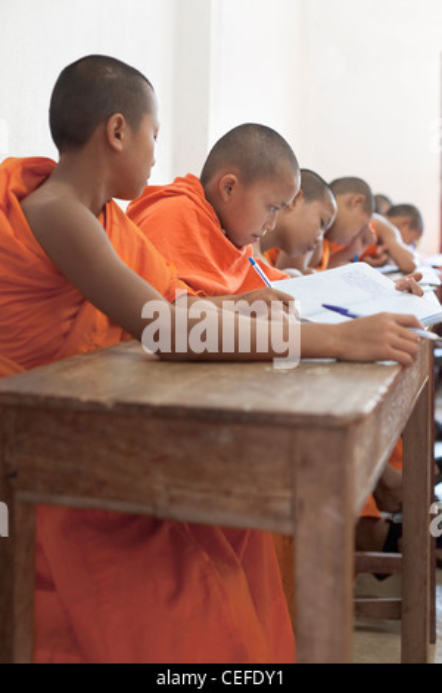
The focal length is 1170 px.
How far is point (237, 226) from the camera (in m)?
2.813
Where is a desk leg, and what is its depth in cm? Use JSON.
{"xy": [417, 533], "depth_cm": 254.0}
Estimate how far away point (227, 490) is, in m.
1.716
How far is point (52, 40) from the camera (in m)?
2.806
